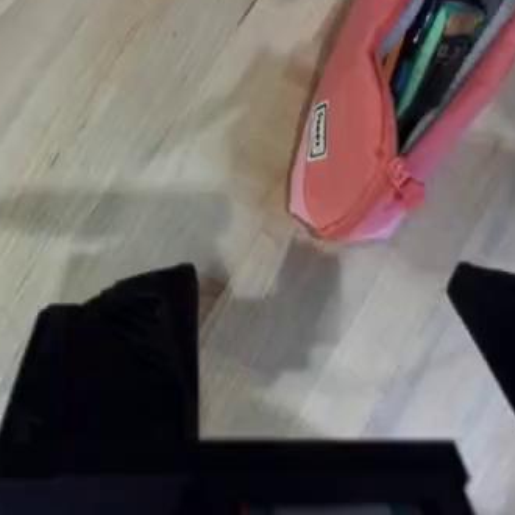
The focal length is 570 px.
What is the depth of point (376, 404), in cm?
40.8
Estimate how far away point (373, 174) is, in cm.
32.7
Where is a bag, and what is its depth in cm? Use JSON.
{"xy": [437, 24], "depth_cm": 39.3}
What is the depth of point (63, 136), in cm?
38.9
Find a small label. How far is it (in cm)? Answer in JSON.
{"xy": [319, 116], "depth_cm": 37.1}
